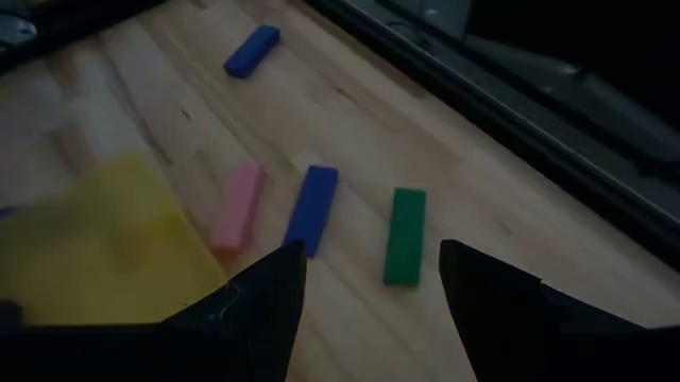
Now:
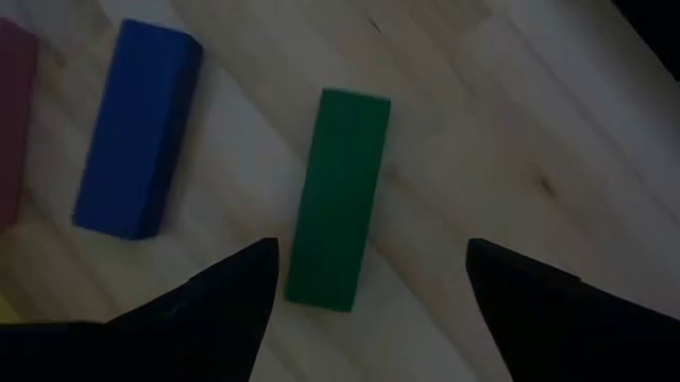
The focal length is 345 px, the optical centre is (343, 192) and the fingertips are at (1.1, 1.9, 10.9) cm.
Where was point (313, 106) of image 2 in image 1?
[388, 196]
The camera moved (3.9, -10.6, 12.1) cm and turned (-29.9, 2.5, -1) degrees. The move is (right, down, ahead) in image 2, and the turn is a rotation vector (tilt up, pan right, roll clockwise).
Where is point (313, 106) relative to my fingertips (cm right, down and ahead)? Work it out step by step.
Match in image 1: (388, 196)
Lens distortion: small
Without the rotation = (388, 196) rotated by (29.9, -2.5, 1) degrees = (379, 0)
Parallax in y = 0 − 106 = -106 px
Pixels from centre = 0 − 192 = -192 px
Depth = (focal length × move down − pixels from centre × move ahead) ÷ parallax = (345 × (-10.6) − (-192) × 12.1) ÷ (-106) = (-3657 − (-2323.2)) ÷ (-106) = -1333.8 ÷ (-106) = 12.6 cm
Right of the camera = (x − centre x) × depth ÷ focal length = (313 − 343) × 12.6 ÷ 345 = -1.1 cm
Down from the camera = (y − centre y) × depth ÷ focal length = (106 − 192) × 12.6 ÷ 345 = -3.1 cm
From the fingertips = (right, down, depth) − fingertips = (-1.1, -3.1, 12.6) − (1.1, 1.9, 10.9) = (-2.2, -5.0, 1.7) cm
Between the fingers? no
